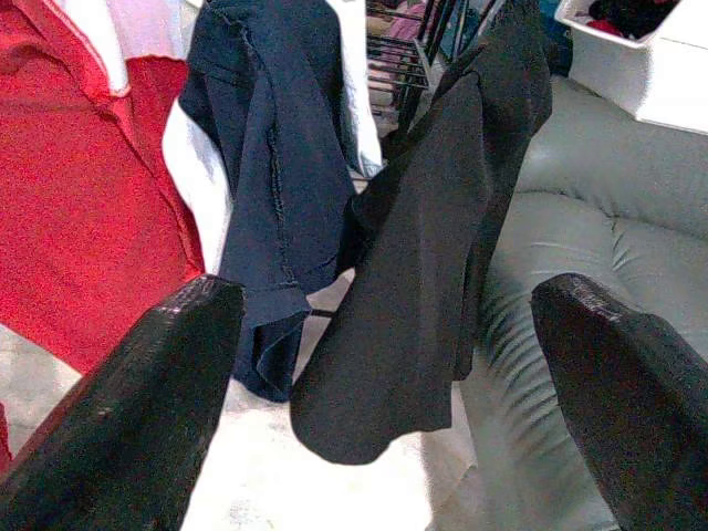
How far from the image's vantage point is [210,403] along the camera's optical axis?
0.280ft

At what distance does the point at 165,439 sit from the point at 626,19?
1.218 metres

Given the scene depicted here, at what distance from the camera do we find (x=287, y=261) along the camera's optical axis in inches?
12.80

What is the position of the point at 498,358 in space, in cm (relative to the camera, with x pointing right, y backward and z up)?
(21.5, -66.7, -14.5)

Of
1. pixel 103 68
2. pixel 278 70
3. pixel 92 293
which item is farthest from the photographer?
pixel 92 293

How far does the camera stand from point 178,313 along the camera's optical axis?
77 millimetres

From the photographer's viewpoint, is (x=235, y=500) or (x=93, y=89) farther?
(x=235, y=500)

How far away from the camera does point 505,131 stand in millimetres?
361

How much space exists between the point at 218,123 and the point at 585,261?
0.617 meters

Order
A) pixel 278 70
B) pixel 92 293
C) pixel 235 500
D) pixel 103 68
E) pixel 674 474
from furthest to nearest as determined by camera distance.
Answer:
pixel 235 500
pixel 92 293
pixel 103 68
pixel 278 70
pixel 674 474

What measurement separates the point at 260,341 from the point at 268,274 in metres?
0.076

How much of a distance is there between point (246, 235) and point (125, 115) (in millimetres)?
234

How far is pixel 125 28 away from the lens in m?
0.406

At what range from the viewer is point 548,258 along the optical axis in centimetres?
72.7

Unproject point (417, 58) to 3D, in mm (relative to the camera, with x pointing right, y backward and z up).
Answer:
(170, -1197, 544)

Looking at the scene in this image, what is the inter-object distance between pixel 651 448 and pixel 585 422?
0.018m

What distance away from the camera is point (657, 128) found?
0.912 meters

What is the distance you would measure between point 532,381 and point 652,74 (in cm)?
67.9

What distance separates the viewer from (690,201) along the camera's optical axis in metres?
0.930

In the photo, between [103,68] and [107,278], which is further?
[107,278]

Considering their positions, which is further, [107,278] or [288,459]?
[288,459]

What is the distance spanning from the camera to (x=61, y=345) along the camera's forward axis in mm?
510

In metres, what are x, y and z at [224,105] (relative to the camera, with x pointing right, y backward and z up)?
(-0.109, -0.373, 0.130)
